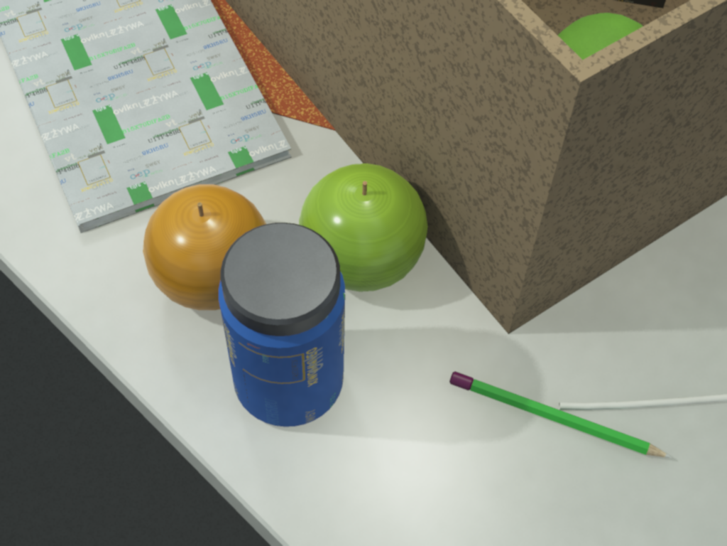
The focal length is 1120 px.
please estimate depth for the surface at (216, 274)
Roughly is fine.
~24 in.

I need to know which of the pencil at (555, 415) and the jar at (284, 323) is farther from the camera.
The pencil.

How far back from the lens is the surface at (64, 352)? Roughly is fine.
~55 in.

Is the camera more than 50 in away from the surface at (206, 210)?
No.

